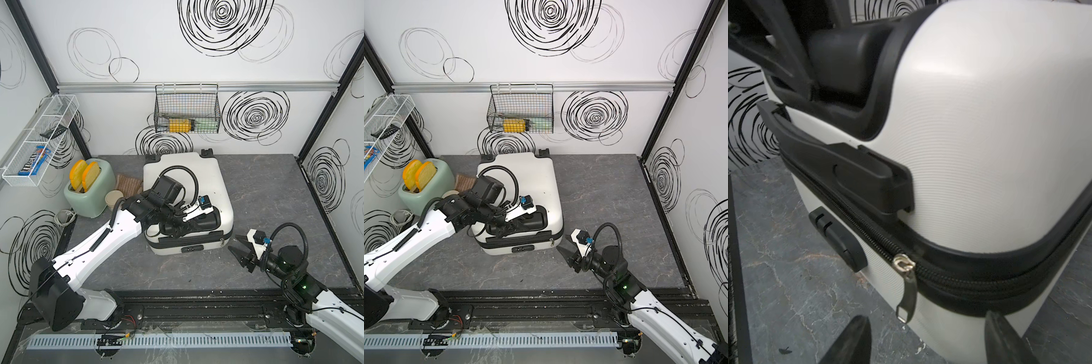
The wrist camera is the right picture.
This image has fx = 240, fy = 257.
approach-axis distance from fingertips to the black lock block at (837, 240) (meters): 0.090
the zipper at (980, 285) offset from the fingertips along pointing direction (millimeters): 22
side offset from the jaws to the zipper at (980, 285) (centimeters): right 2.5
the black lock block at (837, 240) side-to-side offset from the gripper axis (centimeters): left 7.4
